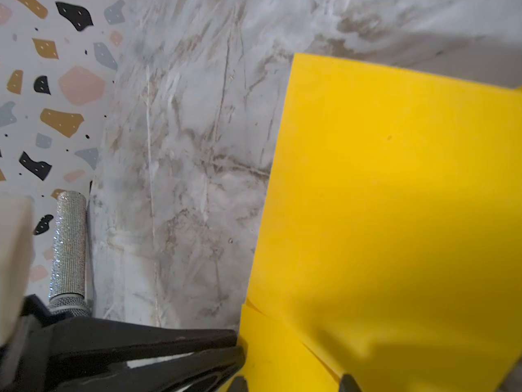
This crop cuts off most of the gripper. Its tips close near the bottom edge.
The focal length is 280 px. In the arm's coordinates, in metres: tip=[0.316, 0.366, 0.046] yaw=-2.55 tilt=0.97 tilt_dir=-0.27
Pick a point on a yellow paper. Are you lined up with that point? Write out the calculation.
Yellow paper: at (452, 194)
Where the gripper would land, going straight down: (331, 375)
Error right in the image ~ 0.052 m
Error up in the image ~ 0.057 m
Image right, in the arm's axes = (cos(yaw), sin(yaw)) = (cos(-2.55), sin(-2.55)) = (-0.830, -0.558)
Image up, in the arm's axes = (-sin(yaw), cos(yaw)) = (0.558, -0.830)
Move = error right * image right + error up * image up = 0.052 * (-0.830, -0.558) + 0.057 * (0.558, -0.830) = (-0.011, -0.076) m
New position = tip + move = (0.316, 0.366) + (-0.011, -0.076) = (0.305, 0.290) m
Length of the move = sqrt((-0.011)**2 + (-0.076)**2) = 0.077 m
Lined up (within 0.02 m)? 0.077 >= 0.02, so no
